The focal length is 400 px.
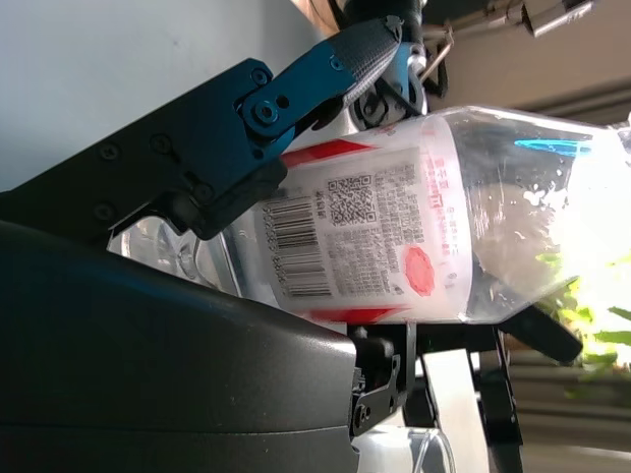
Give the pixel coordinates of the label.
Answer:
[381,231]

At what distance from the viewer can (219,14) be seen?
0.20 metres

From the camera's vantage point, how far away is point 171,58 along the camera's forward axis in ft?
0.57

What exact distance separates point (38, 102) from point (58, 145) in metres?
0.01

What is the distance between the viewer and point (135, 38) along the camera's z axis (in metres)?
0.16

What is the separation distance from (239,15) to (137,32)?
0.07 metres

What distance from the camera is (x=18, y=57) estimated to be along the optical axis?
0.12m

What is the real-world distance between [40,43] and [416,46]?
19.4 centimetres

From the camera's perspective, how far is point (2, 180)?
4.49 inches

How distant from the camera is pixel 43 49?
130 mm

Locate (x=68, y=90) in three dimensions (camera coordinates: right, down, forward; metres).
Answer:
(-0.082, -0.049, 0.135)

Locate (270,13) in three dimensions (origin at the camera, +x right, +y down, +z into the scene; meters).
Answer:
(-0.027, -0.134, 0.241)

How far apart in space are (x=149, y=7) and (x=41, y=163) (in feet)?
0.28

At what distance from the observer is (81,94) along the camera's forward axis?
139mm

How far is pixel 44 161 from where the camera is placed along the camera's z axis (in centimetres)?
12.4
